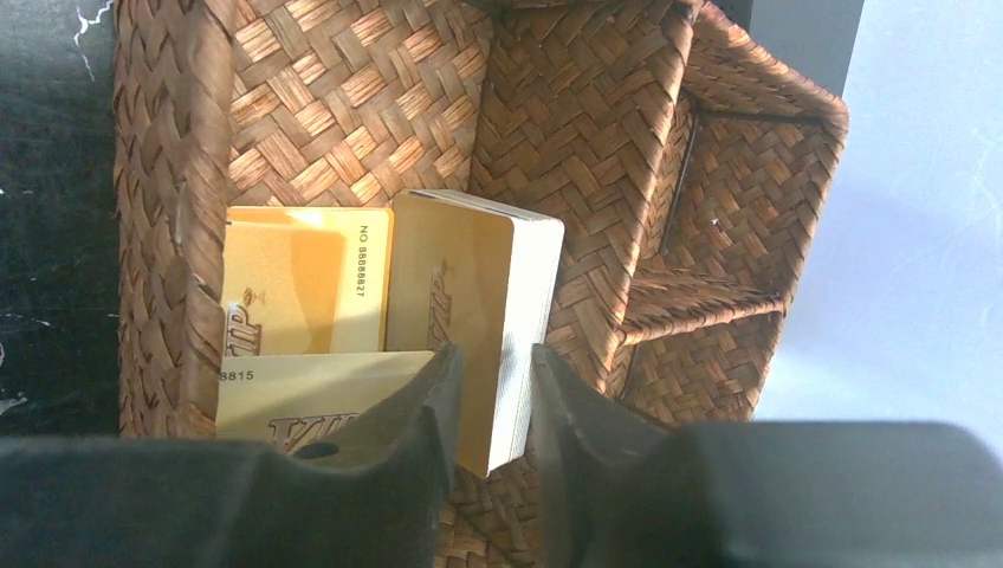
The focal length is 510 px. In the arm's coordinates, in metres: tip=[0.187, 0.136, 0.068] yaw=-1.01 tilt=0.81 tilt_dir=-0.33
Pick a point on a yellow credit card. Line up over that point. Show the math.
Yellow credit card: at (304, 255)
Going straight down, the gripper lands at: (475, 350)
Offset right in the picture ≈ -0.031 m
Offset up in the picture ≈ 0.026 m
Picture right, in the arm's axes = (cos(yaw), sin(yaw)) = (cos(-1.01), sin(-1.01)) = (0.532, -0.847)
Picture up, in the arm's axes = (-sin(yaw), cos(yaw)) = (0.847, 0.532)
Move = offset right * picture right + offset up * picture up = -0.031 * (0.532, -0.847) + 0.026 * (0.847, 0.532) = (0.006, 0.040) m
Target = tip + move = (0.187, 0.136) + (0.006, 0.040) = (0.193, 0.176) m
Length of the move = sqrt(0.006^2 + 0.040^2) = 0.040 m
Lined up already (within 0.02 m)? 0.040 >= 0.02, so no
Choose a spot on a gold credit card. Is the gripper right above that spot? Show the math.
Gold credit card: at (290, 397)
Going straight down, the gripper lands at: (475, 350)
Offset right in the picture ≈ -0.047 m
Offset up in the picture ≈ -0.008 m
Picture right, in the arm's axes = (cos(yaw), sin(yaw)) = (cos(-1.01), sin(-1.01)) = (0.532, -0.847)
Picture up, in the arm's axes = (-sin(yaw), cos(yaw)) = (0.847, 0.532)
Move = offset right * picture right + offset up * picture up = -0.047 * (0.532, -0.847) + (-0.008) * (0.847, 0.532) = (-0.032, 0.036) m
Target = tip + move = (0.187, 0.136) + (-0.032, 0.036) = (0.155, 0.172) m
Length of the move = sqrt((-0.032)^2 + 0.036^2) = 0.048 m
Lined up (within 0.02 m)? 0.048 >= 0.02, so no
